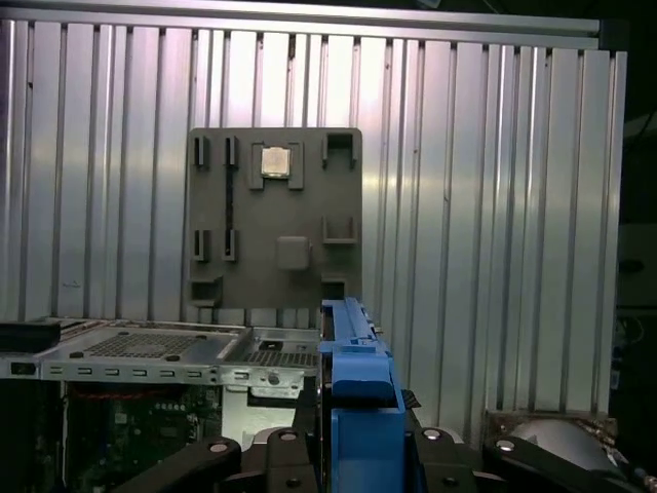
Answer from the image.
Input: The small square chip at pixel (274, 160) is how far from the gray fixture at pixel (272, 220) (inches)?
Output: roughly 2.8in
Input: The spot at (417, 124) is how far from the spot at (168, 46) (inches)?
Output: roughly 12.6in
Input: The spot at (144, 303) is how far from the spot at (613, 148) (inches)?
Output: roughly 24.2in
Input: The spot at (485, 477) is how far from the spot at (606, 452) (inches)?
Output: roughly 19.5in
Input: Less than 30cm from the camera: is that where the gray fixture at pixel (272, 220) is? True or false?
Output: false
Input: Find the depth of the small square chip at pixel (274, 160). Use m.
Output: roughly 0.476m
